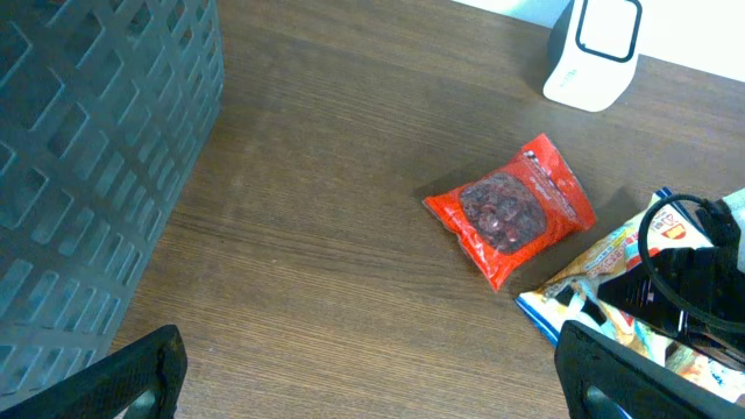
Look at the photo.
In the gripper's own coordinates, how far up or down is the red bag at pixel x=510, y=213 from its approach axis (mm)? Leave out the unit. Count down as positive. 98
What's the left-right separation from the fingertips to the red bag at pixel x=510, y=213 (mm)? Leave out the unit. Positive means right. 138
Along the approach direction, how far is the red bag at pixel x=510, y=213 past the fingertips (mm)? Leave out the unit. 271
